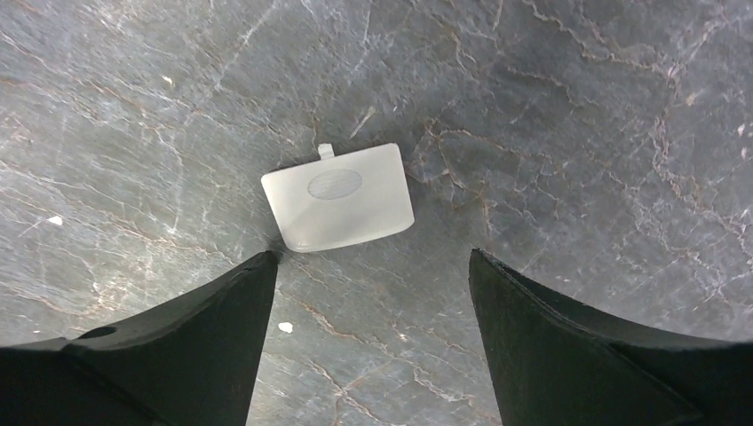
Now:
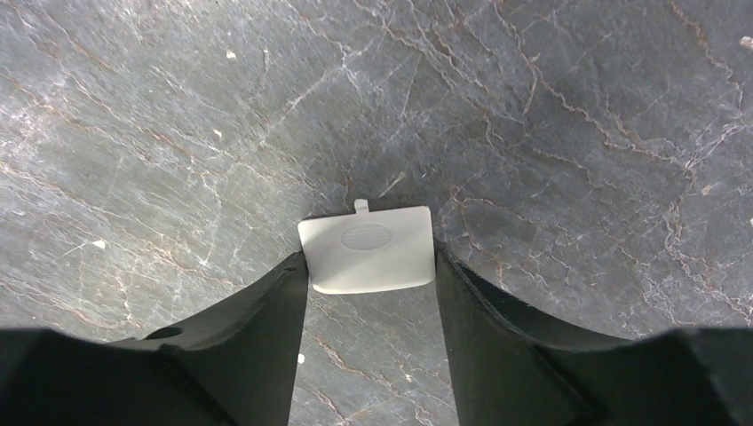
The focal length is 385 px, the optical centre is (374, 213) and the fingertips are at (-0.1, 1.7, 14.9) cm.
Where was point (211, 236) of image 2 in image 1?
[176, 199]
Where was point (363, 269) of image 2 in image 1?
[337, 220]
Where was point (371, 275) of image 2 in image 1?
[347, 226]
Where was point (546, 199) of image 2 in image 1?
[526, 124]
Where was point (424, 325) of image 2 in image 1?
[412, 277]
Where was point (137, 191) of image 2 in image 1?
[88, 155]
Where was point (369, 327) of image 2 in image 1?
[356, 286]
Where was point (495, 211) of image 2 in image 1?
[475, 143]
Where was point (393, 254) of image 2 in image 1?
[367, 200]
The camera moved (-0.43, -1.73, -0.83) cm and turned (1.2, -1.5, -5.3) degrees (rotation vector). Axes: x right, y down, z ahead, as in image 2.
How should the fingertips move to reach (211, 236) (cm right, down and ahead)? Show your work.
Match in image 1: (176, 199)
Lens distortion: small
Corrected for the turn = (176, 199) rotated by (-1.2, 1.5, 5.3) degrees = (190, 190)
Shift in y = 190 − 236 = -46 px
Pixels from centre = 190 − 213 = -23 px
Depth = (focal length × move down − pixels from centre × move ahead) / shift = (385 × (-1.73) − (-23) × (-0.83)) / (-46) = (-666.05 − 19.09) / (-46) = -685.14 / (-46) = 14.9 cm
Right of the camera = (x − centre x) × depth / focal length = (211 − 374) × 14.9 / 385 = -6.3 cm
Down from the camera = (y − centre y) × depth / focal length = (236 − 213) × 14.9 / 385 = 0.9 cm
Offset = (right, down, depth) − fingertips = (-6.3, 0.9, 14.9) − (-0.1, 1.7, 14.9) = (-6.2, -0.8, 0.0) cm
Between the fingers? no
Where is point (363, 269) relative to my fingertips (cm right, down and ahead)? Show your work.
Match in image 1: (337, 220)
Lens distortion: small
Corrected for the turn = (337, 220) rotated by (-1.2, 1.5, 5.3) degrees = (346, 225)
Shift in y = 225 − 269 = -44 px
Pixels from centre = 225 − 213 = 12 px
Depth = (focal length × move down − pixels from centre × move ahead) / shift = (385 × (-1.73) − 12 × (-0.83)) / (-44) = (-666.05 − (-9.96)) / (-44) = -656.09 / (-44) = 14.9 cm
Right of the camera = (x − centre x) × depth / focal length = (363 − 374) × 14.9 / 385 = -0.4 cm
Down from the camera = (y − centre y) × depth / focal length = (269 − 213) × 14.9 / 385 = 2.2 cm
Offset = (right, down, depth) − fingertips = (-0.4, 2.2, 14.9) − (-0.1, 1.7, 14.9) = (-0.3, 0.5, 0.0) cm
Between the fingers? yes
